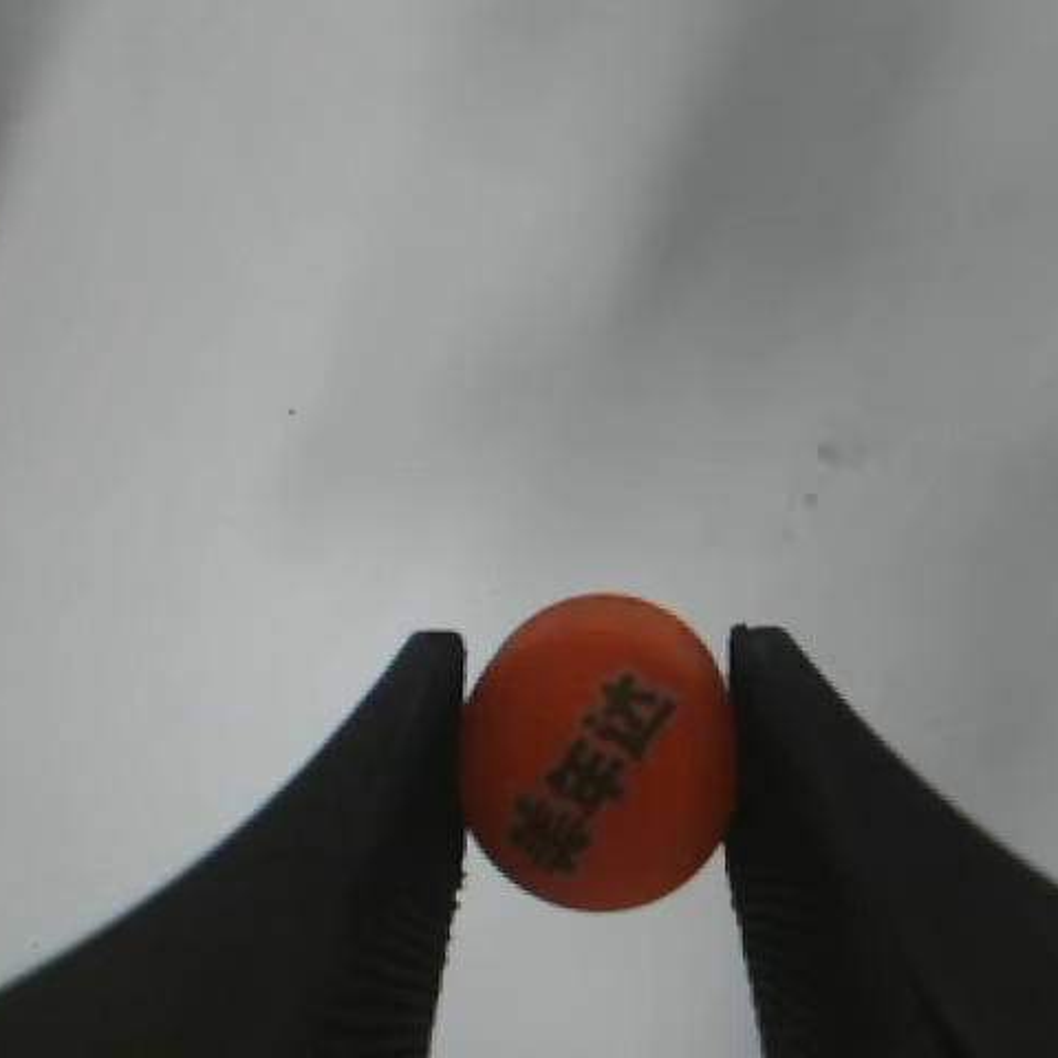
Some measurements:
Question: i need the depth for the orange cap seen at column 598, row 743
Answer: Around 9.9 centimeters

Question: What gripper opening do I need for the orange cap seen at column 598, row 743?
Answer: Around 2.6 centimeters

